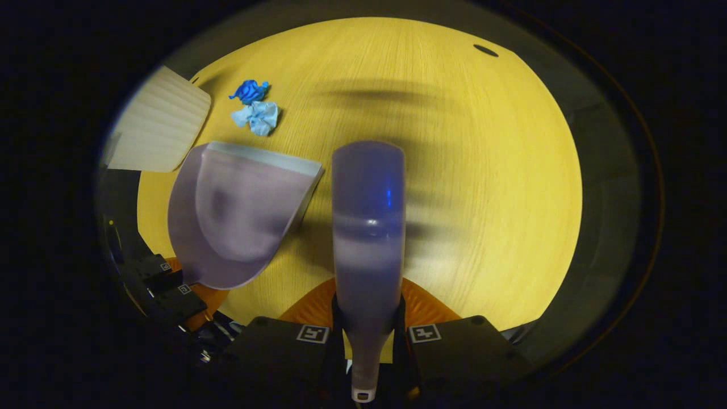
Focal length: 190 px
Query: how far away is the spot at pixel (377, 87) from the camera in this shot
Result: about 15.0 cm
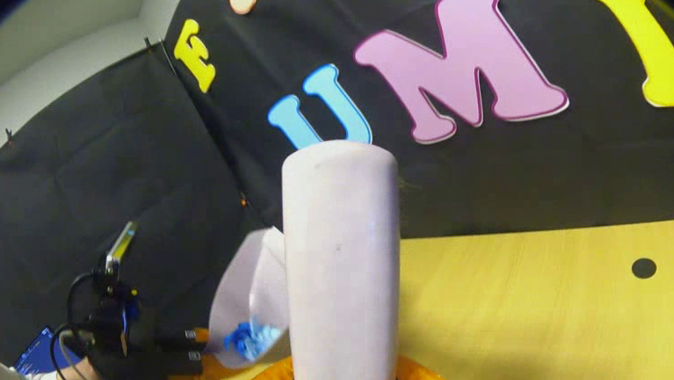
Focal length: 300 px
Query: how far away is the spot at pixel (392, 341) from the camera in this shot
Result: about 8.0 cm
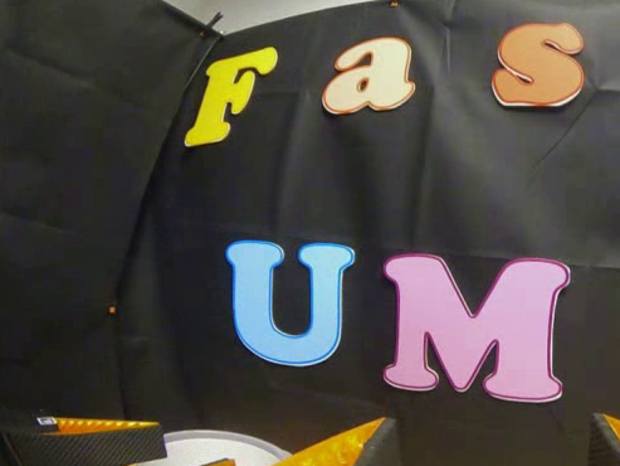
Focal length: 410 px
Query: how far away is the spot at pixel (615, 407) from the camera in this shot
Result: about 54.2 cm
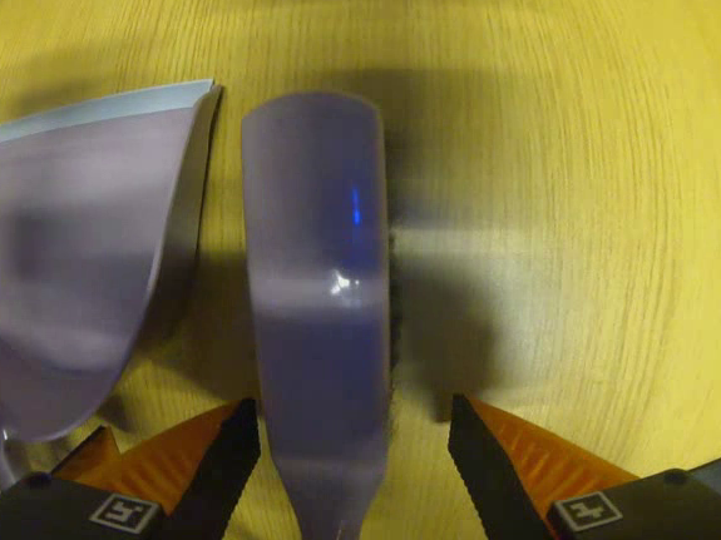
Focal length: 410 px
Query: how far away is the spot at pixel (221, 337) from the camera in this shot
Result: about 14.0 cm
